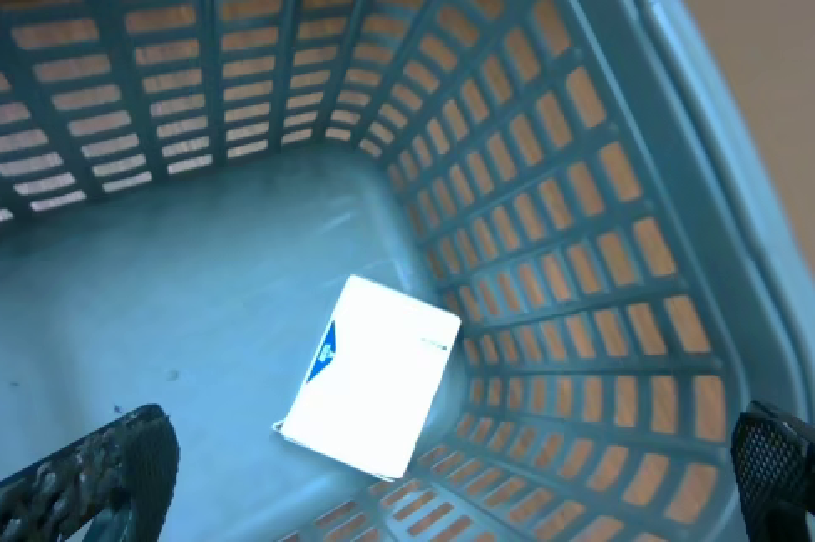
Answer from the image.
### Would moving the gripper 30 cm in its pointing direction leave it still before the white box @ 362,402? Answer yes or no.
no

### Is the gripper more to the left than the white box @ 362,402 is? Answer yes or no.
no

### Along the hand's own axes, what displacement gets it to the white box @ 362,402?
left by 5.9 cm, down by 16.6 cm, forward by 18.8 cm

